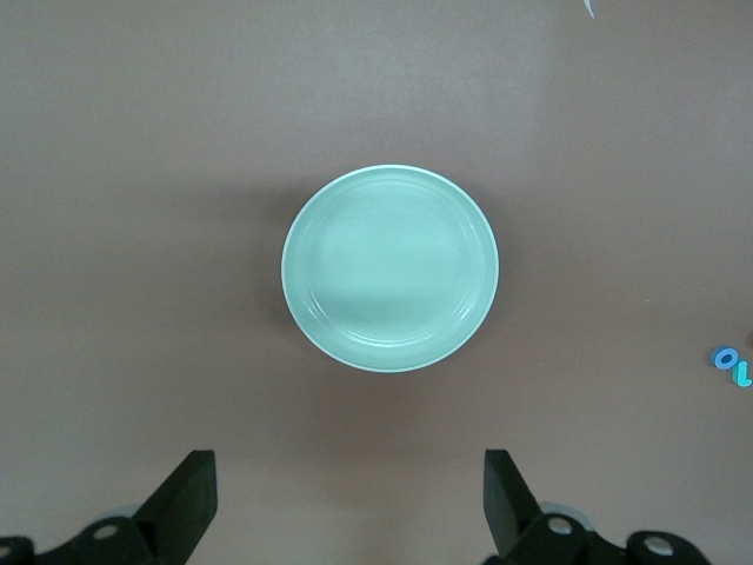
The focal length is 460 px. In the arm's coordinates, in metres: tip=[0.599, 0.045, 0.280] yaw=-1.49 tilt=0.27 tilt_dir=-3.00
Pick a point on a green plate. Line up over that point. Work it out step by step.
Green plate: at (391, 259)
Going straight down, the gripper lands at: (362, 248)
Error right in the picture ≈ 0.026 m
Error up in the picture ≈ -0.012 m
Picture right, in the arm's axes = (cos(yaw), sin(yaw)) = (cos(-1.49), sin(-1.49)) = (0.081, -0.997)
Picture up, in the arm's axes = (-sin(yaw), cos(yaw)) = (0.997, 0.081)
Move = error right × picture right + error up × picture up = 0.026 × (0.081, -0.997) + (-0.012) × (0.997, 0.081) = (-0.010, -0.027) m
Goal = tip + move = (0.599, 0.045) + (-0.010, -0.027) = (0.589, 0.018) m
Length of the move = √((-0.010)² + (-0.027)²) = 0.029 m
Lined up before the move (within 0.02 m)? 0.029 ≥ 0.02, so no
